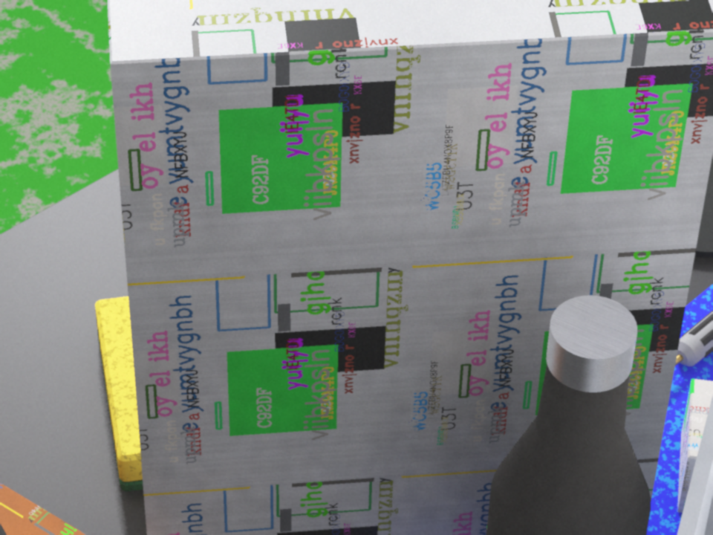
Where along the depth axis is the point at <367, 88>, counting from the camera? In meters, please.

0.773 metres

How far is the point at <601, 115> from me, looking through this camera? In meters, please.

0.793 metres

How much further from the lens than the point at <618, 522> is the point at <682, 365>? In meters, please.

0.257 metres

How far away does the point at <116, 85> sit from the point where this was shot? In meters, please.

0.760 metres

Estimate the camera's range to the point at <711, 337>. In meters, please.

1.072 metres

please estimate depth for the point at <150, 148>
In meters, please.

0.782 metres

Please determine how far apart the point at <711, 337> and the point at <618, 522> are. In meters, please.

0.269 metres

